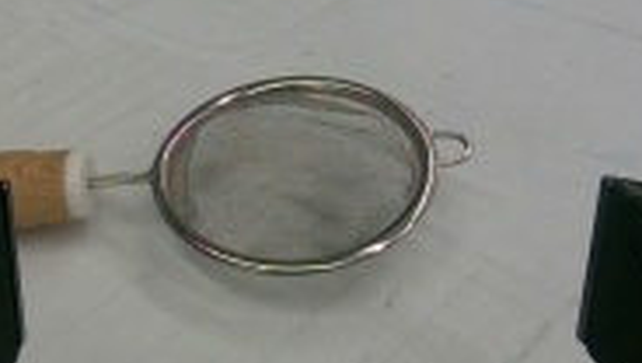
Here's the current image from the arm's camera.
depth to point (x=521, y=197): 20.1 cm
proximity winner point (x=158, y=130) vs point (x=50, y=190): point (x=50, y=190)
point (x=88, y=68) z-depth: 25.5 cm
